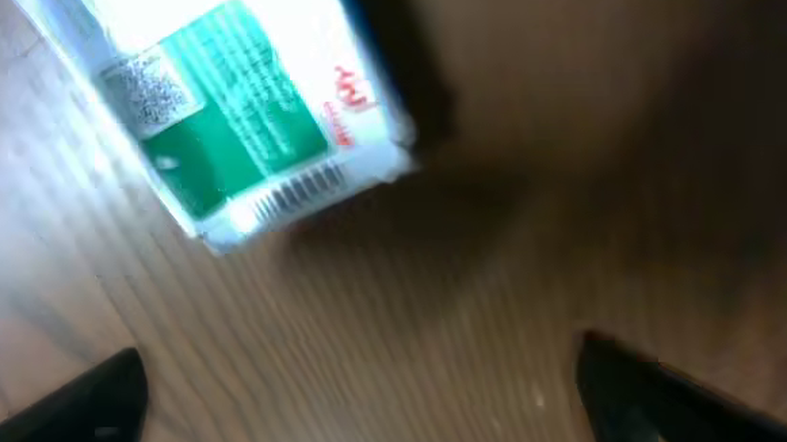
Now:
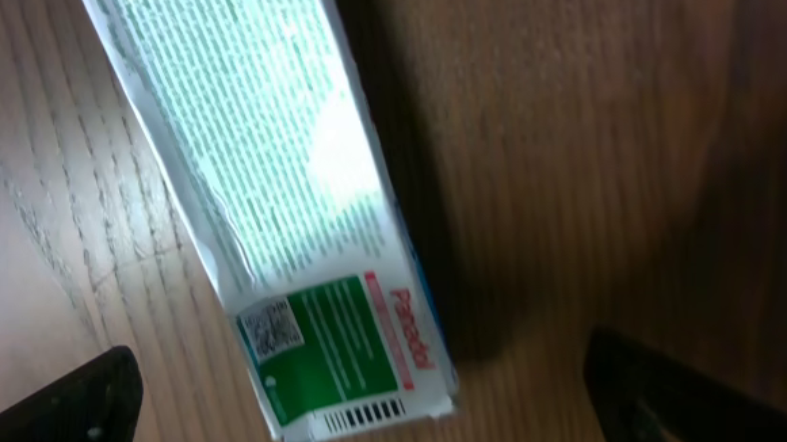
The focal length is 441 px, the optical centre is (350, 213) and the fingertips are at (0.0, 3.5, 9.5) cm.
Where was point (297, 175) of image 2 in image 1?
out of view
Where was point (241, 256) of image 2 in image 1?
out of view
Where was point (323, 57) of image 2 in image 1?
out of view
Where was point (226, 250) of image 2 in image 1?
out of view
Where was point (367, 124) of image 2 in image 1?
out of view
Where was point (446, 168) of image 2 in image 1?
out of view
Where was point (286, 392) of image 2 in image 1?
[192, 175]
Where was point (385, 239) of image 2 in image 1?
out of view
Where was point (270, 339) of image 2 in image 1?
[150, 107]
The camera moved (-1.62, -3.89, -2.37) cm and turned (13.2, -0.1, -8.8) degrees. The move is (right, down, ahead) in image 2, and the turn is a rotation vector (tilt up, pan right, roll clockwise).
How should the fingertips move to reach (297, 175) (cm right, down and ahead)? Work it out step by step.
Same point in image 1: out of view, so can't triangulate
Estimated depth ≈ 10.3 cm
Right of the camera = (x − centre x) × depth / focal length = (297 − 350) × 10.3 / 441 = -1.2 cm
Down from the camera = (y − centre y) × depth / focal length = (175 − 213) × 10.3 / 441 = -0.9 cm
From the fingertips = (right, down, depth) − fingertips = (-1.2, -0.9, 10.3) − (0.0, 3.5, 9.5) = (-1.2, -4.4, 0.8) cm
Between the fingers? no
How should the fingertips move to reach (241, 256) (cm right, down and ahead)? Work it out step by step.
Same point in image 1: out of view, so can't triangulate
Estimated depth ≈ 10.9 cm
Right of the camera = (x − centre x) × depth / focal length = (241 − 350) × 10.9 / 441 = -2.7 cm
Down from the camera = (y − centre y) × depth / focal length = (256 − 213) × 10.9 / 441 = 1.1 cm
From the fingertips = (right, down, depth) − fingertips = (-2.7, 1.1, 10.9) − (0.0, 3.5, 9.5) = (-2.7, -2.4, 1.4) cm
Between the fingers? no
